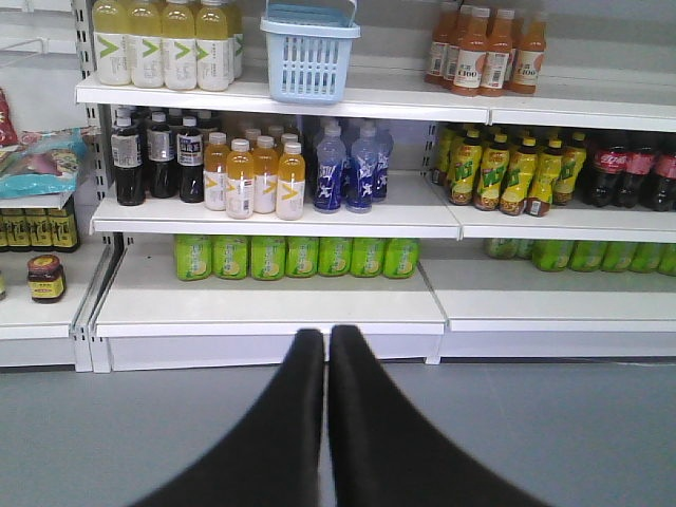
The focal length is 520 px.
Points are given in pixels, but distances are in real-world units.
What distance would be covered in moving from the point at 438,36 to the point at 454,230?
1.647 feet

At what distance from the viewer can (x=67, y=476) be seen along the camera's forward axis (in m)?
1.064

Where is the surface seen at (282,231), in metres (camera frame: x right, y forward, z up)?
(-0.103, 1.270, 0.002)

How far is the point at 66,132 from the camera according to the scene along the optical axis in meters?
1.386

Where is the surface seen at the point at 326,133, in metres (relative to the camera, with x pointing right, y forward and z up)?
(0.006, 1.247, 0.238)

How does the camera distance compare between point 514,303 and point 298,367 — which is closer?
point 298,367

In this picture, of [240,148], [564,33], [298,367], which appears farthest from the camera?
[564,33]

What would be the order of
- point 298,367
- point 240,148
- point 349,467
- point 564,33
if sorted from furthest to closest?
point 564,33
point 240,148
point 298,367
point 349,467

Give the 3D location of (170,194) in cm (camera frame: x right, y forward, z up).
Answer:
(-39.2, 133.0, 9.7)

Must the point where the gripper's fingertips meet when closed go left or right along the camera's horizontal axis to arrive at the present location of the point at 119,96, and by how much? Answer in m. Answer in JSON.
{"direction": "left", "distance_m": 0.419}

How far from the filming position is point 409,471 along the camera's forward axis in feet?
0.213

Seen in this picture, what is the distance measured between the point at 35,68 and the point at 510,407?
1.488m

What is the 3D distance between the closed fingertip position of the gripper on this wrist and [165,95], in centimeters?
106.3

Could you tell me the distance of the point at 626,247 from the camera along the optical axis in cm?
162.3

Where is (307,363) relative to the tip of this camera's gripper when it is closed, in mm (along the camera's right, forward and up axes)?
(-3, -24, 6)

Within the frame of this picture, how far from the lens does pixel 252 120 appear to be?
1324mm

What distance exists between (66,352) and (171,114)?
641 mm

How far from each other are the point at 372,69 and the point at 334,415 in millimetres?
1449

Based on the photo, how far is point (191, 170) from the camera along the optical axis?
4.191 ft

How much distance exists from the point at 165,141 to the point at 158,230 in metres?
0.220

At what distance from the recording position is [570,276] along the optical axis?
164.5 cm

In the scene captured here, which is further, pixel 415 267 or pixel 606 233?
pixel 415 267

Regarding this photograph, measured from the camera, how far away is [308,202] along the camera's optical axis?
136.2cm

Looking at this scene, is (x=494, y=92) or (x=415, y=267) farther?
(x=415, y=267)

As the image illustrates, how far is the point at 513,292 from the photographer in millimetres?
1538

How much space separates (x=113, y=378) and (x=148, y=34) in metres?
0.827

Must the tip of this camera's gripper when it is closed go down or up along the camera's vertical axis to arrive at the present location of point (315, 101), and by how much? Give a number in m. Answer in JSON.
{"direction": "up", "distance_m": 0.309}
